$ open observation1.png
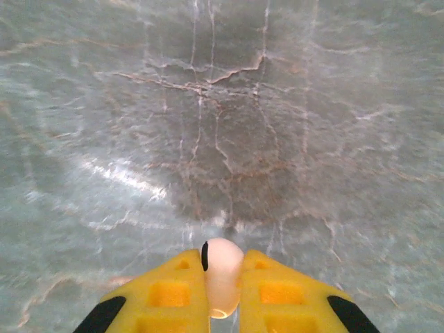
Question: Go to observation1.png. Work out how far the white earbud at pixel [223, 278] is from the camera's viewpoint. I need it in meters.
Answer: 0.083 m

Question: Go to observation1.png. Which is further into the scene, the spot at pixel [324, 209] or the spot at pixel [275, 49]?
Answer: the spot at pixel [324, 209]

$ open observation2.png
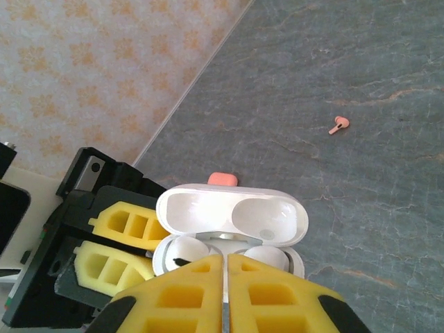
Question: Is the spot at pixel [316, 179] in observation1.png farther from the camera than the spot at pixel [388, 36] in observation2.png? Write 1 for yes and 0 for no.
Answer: 0

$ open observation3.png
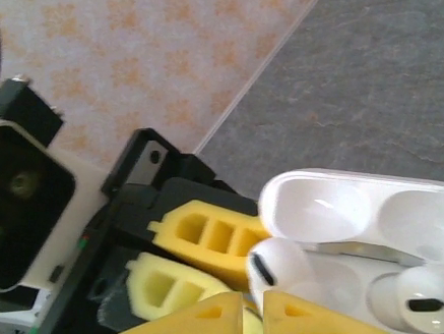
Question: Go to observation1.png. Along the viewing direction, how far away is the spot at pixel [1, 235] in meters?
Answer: 0.112 m

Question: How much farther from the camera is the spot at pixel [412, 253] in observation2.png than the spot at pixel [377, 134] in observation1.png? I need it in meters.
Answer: 0.210 m

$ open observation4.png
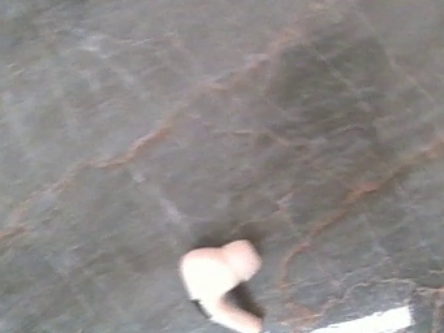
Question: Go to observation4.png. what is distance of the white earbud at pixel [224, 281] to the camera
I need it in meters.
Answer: 0.144 m

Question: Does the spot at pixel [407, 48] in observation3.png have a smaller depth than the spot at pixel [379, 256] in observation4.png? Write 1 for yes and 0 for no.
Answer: 0

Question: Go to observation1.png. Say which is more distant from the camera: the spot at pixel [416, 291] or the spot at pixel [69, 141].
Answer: the spot at pixel [416, 291]

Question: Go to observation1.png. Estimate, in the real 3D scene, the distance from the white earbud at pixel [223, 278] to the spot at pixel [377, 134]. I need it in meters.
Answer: 0.072 m

